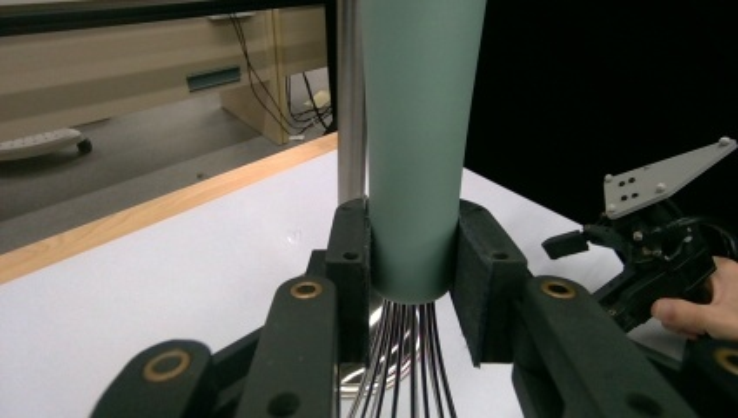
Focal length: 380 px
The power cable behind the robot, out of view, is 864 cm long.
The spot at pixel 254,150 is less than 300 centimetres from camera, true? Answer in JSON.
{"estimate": true}
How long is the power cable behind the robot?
864 cm
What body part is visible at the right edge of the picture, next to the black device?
A person's hand
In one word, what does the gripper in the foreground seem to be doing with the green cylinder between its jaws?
Grasping
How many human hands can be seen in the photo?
One
